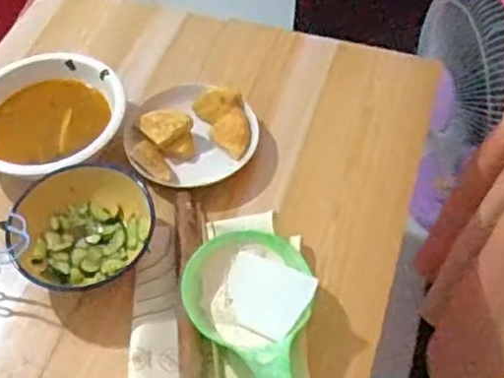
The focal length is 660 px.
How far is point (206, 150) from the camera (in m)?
0.907
